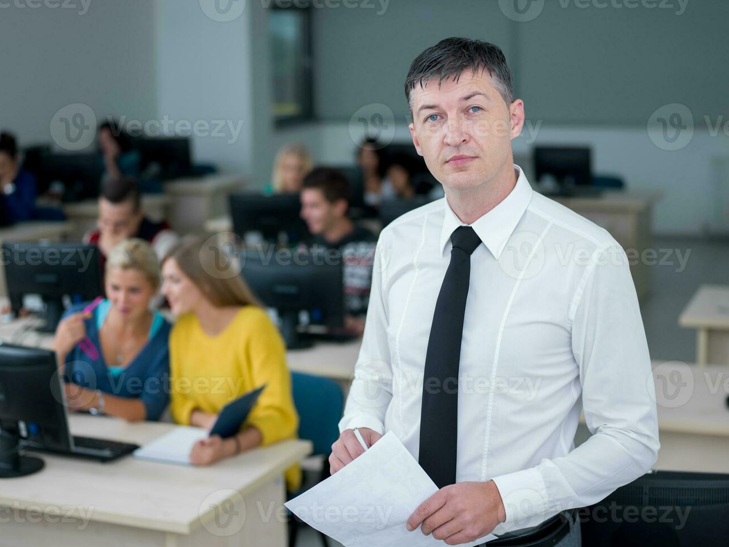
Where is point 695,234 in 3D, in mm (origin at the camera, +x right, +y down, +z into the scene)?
(3633, -432, 9475)

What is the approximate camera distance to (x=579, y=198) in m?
6.82

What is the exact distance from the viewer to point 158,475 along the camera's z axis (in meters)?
2.40

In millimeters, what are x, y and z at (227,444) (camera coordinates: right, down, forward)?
(-398, 498, 2508)

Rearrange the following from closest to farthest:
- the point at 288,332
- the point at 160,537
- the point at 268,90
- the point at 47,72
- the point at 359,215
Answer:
the point at 160,537 → the point at 288,332 → the point at 359,215 → the point at 47,72 → the point at 268,90

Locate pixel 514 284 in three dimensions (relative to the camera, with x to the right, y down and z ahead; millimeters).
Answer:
(245, 18, 1412)

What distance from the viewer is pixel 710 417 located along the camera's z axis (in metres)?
2.74

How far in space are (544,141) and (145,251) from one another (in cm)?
737

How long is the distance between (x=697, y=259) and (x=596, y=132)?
6.33ft

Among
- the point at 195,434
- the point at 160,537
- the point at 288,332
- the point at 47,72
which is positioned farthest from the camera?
the point at 47,72

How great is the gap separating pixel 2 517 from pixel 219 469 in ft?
2.03

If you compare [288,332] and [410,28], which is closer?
[288,332]

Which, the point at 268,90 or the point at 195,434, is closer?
the point at 195,434

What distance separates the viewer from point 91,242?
15.5 ft

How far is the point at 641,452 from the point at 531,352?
0.22 meters

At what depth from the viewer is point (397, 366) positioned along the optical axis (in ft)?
5.00

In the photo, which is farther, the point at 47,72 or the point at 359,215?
the point at 47,72

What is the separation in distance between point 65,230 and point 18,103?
1506mm

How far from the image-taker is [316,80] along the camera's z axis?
35.2 feet

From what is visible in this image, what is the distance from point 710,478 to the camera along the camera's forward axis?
161 cm

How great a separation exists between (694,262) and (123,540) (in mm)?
7328

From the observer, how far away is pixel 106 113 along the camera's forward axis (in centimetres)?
842

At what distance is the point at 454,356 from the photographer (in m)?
1.42
